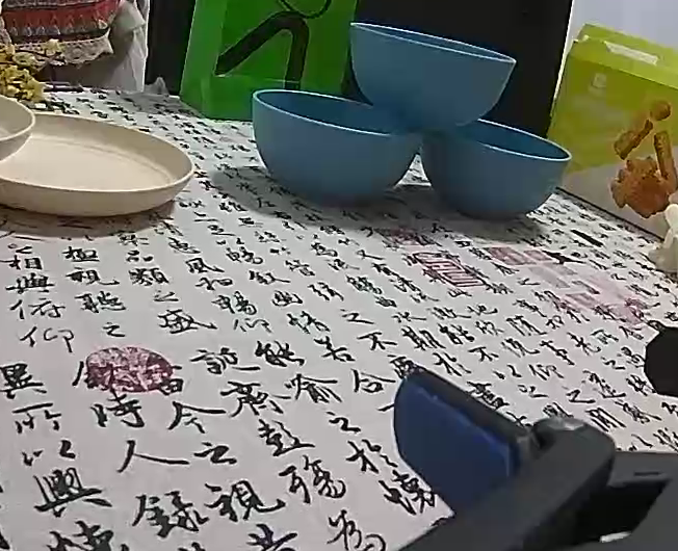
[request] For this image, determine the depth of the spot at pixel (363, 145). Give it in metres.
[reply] It's roughly 0.612 metres from the lens.
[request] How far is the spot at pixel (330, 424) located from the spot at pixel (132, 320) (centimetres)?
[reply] Looks like 12.1 centimetres.
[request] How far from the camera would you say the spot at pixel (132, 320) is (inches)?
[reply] I'd say 15.5 inches.
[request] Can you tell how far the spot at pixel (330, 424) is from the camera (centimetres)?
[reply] Roughly 35.0 centimetres from the viewpoint.
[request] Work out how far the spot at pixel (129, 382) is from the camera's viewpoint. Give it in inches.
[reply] It's roughly 13.3 inches from the lens.
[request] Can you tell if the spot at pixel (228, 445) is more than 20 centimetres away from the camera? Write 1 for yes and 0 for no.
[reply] 1
